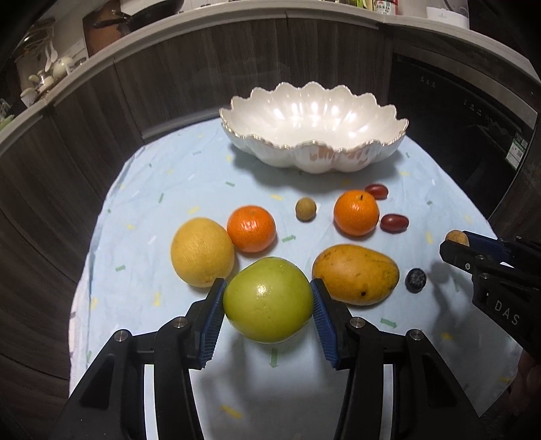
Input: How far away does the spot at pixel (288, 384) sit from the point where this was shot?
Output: 12 cm
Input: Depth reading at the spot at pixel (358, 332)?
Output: 7 cm
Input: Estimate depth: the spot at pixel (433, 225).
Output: 19 cm
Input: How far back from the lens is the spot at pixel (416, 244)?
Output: 18 cm
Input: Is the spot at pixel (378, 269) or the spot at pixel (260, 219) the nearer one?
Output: the spot at pixel (378, 269)
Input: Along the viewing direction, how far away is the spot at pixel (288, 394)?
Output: 11 cm
